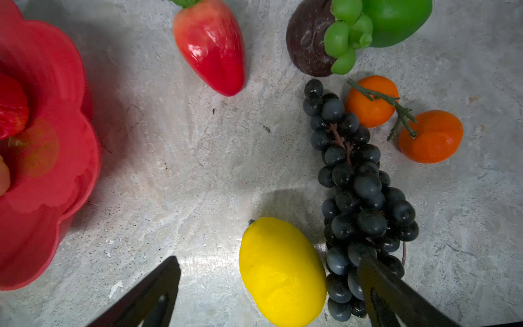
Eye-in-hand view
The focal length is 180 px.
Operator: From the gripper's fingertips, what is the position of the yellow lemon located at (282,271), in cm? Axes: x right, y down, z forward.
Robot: [1.1, 2.5, 4.0]
